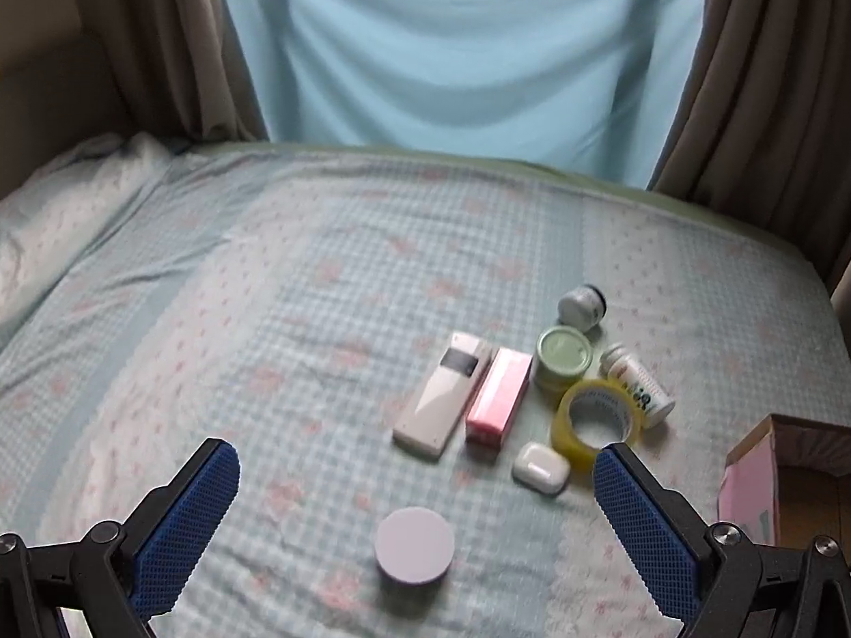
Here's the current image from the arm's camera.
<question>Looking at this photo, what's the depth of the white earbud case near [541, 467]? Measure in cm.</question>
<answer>40.1</answer>
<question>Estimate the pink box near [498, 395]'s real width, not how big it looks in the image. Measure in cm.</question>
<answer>4.3</answer>
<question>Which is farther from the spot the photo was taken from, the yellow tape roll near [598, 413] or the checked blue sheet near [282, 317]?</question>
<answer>checked blue sheet</answer>
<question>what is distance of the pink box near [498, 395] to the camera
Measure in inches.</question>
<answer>17.0</answer>
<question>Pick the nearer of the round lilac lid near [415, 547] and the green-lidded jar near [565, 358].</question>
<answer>round lilac lid</answer>
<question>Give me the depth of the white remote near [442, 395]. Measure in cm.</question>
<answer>46.0</answer>
